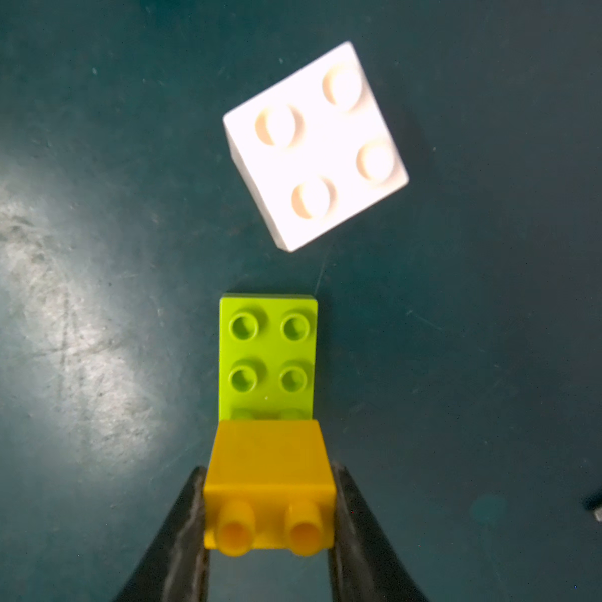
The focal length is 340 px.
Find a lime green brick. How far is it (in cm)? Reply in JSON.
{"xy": [267, 327], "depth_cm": 10.9}
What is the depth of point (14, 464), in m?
0.124
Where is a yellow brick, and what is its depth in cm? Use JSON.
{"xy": [270, 487], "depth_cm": 7.9}
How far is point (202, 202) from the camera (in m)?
0.117
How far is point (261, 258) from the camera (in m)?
0.121
